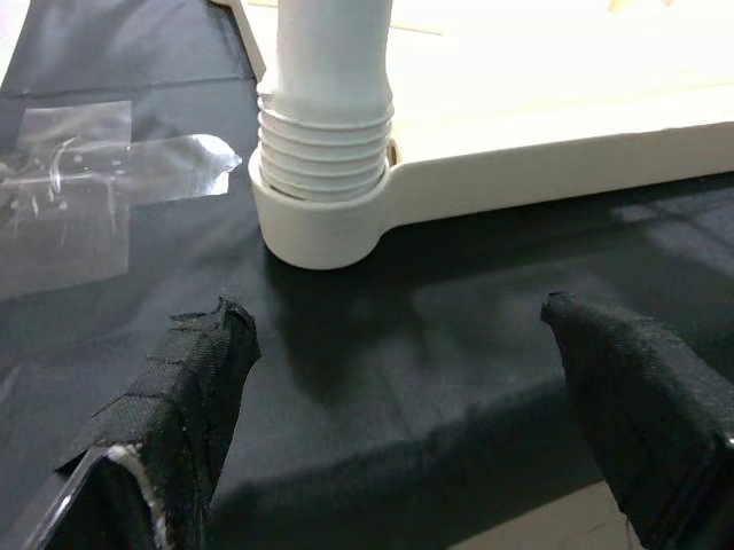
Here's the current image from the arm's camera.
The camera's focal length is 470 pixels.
**How far is pixel 643,206 from pixel 24,83 in centimetres? Round it. Leave out the unit.**
35

**Which of pixel 643,206 and pixel 367,470 is at the greater distance from the camera?**
pixel 643,206

**Which has the lower depth value, pixel 166,124 or pixel 655,473?**
pixel 655,473

**Guess how far pixel 517,241 is from the lens. (Unit: centimetres) Round it. Leave out the unit.**
21

**Please determine whether pixel 139,527 is closer to the camera than pixel 24,83. Return a boolean.**
true

